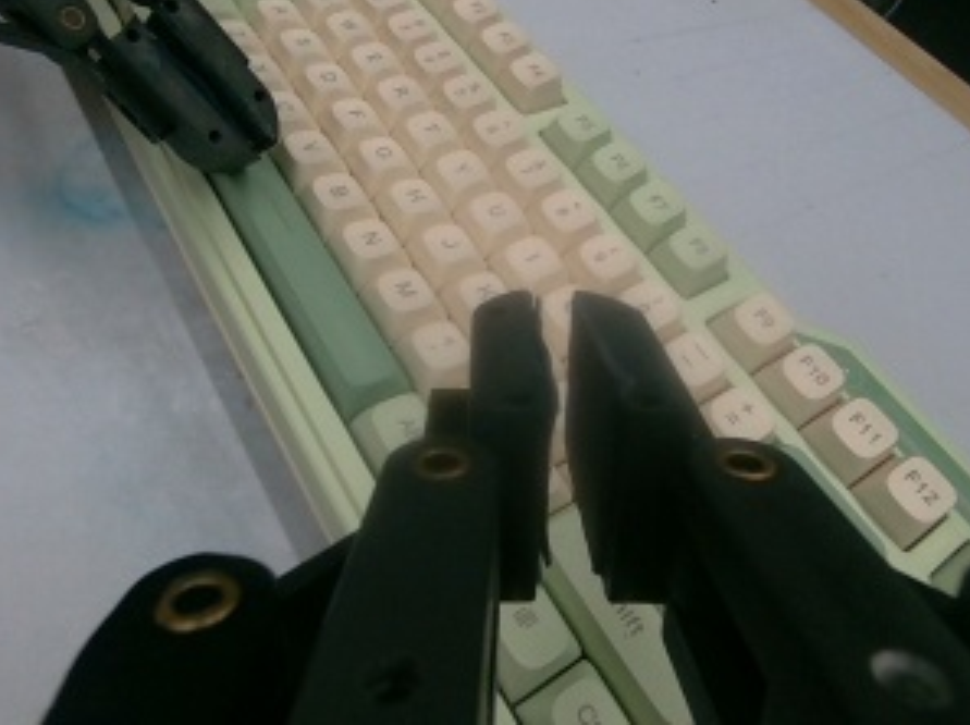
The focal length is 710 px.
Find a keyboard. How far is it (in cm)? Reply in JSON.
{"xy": [452, 191], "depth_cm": 20.9}
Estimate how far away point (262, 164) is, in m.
0.200
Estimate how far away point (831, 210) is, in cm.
30.1
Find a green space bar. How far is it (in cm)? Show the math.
Position in the image: (354, 360)
Opposite edges: (278, 302), (338, 268)
Span in the image = sqrt((338 - 278)^2 + (302 - 268)^2) = 69 px
Real span: about 1.7 cm
Distance from the camera = focal length * real span / span in the image = 710 * 1.7 / 69 = 17.5 cm
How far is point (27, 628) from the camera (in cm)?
14.5
